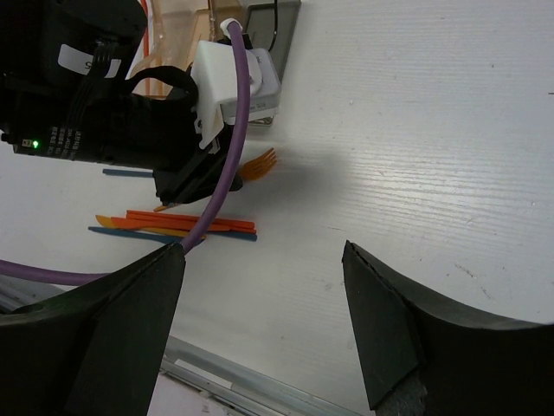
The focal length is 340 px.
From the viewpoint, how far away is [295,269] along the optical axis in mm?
337

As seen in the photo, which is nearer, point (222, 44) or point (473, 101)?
point (222, 44)

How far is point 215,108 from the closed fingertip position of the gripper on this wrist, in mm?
115

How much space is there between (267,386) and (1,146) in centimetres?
61.6

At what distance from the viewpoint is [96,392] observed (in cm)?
7.8

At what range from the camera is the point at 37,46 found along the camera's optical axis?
0.557 feet

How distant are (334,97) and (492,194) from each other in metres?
0.173

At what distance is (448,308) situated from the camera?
77mm

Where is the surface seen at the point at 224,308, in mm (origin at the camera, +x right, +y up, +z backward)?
(-56, -102, -363)

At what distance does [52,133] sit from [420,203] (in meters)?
0.284

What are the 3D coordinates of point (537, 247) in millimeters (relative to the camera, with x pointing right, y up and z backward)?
(202, -26, -260)

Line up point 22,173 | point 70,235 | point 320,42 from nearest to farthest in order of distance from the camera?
point 320,42 < point 70,235 < point 22,173

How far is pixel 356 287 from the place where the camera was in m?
0.126

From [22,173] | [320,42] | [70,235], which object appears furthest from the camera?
[22,173]

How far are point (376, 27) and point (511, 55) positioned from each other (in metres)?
0.126

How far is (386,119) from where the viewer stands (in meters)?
0.324

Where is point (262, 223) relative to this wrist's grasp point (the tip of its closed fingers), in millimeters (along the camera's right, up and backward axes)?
(-9, 6, -211)

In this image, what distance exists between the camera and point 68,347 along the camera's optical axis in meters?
0.067

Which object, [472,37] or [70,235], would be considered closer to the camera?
[472,37]

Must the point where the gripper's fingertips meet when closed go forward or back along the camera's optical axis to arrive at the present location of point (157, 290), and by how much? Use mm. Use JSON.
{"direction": "back", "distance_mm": 35}

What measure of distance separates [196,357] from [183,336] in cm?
2.7

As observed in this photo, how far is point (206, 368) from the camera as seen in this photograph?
1.188ft

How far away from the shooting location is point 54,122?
20.2cm

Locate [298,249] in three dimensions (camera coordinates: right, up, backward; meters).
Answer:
(0.021, -0.036, -0.340)

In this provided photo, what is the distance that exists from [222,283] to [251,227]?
7.0 centimetres

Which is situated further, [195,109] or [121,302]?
[195,109]

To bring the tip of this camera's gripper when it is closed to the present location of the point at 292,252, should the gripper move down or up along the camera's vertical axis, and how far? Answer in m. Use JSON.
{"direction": "down", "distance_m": 0.023}
